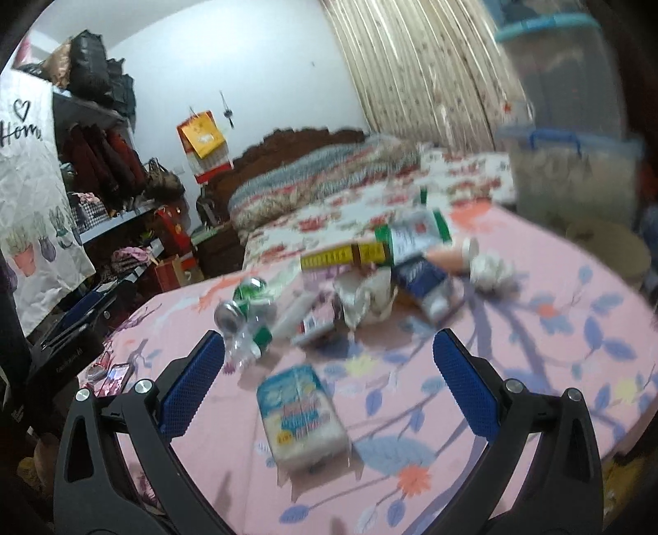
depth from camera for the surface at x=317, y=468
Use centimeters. ~16.1 centimeters
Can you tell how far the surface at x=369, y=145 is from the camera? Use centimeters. ~208.2 centimeters
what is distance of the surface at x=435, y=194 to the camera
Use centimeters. ~96.2 centimeters
